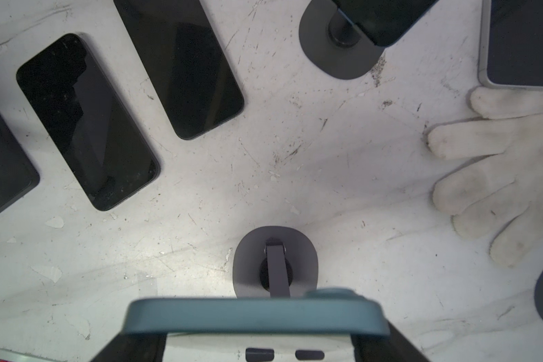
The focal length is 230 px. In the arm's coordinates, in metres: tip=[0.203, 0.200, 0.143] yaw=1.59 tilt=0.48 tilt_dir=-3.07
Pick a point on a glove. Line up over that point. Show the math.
Glove: at (506, 170)
Spot straight below the gripper: (260, 236)
Error right in the image ≈ 0.235 m
Error up in the image ≈ 0.060 m
Image right, in the arm's axes = (cos(yaw), sin(yaw)) = (cos(1.59), sin(1.59)) = (-0.019, 1.000)
Image up, in the arm's axes = (-sin(yaw), cos(yaw)) = (-1.000, -0.019)
Move = error right · image right + error up · image up = 0.235 · (-0.019, 1.000) + 0.060 · (-1.000, -0.019) = (-0.064, 0.234) m
Goal = tip + move = (0.203, 0.200) + (-0.064, 0.234) = (0.139, 0.434) m
Distance to move = √((-0.064)² + 0.234²) = 0.243 m
Lined up already (within 0.02 m)? 0.243 ≥ 0.02, so no
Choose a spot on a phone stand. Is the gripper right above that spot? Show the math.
Phone stand: at (274, 263)
Spot straight below the gripper: (260, 236)
Error right in the image ≈ 0.012 m
Error up in the image ≈ -0.015 m
Image right, in the arm's axes = (cos(yaw), sin(yaw)) = (cos(1.59), sin(1.59)) = (-0.019, 1.000)
Image up, in the arm's axes = (-sin(yaw), cos(yaw)) = (-1.000, -0.019)
Move = error right · image right + error up · image up = 0.012 · (-0.019, 1.000) + (-0.015) · (-1.000, -0.019) = (0.015, 0.012) m
Goal = tip + move = (0.203, 0.200) + (0.015, 0.012) = (0.218, 0.212) m
Distance to move = √(0.015² + 0.012²) = 0.019 m
Lined up (within 0.02 m)? 0.019 < 0.02, so yes
